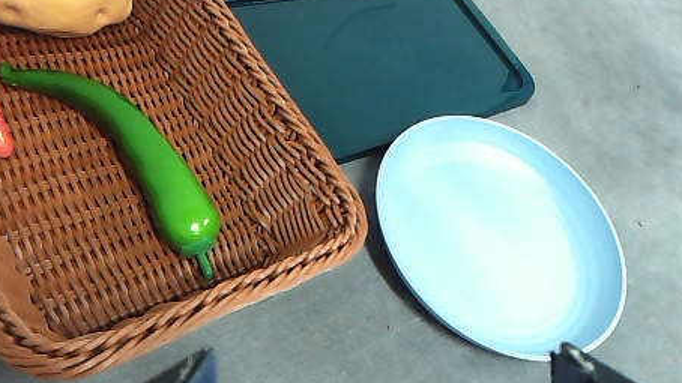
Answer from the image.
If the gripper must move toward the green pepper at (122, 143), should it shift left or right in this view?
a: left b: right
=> a: left
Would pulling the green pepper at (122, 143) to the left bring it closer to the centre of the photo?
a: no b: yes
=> a: no
